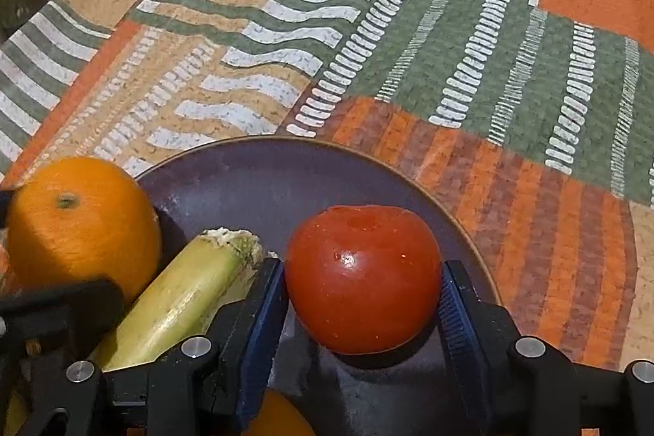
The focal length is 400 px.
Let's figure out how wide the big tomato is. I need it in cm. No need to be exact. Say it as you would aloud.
four centimetres
